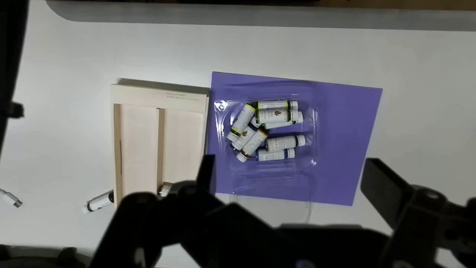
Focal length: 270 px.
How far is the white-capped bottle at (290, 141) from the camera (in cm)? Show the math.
Real span: about 8.1 cm
Endpoints: (265, 145), (305, 139)
Apparent span = sqrt((305 - 265)^2 + (145 - 139)^2) = 40 px
Distance = focal length * real span / apparent span = 270 * 8.1 / 40 = 54.7 cm
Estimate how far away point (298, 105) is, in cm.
53.7
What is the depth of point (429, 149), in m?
0.569
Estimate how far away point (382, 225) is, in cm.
63.5
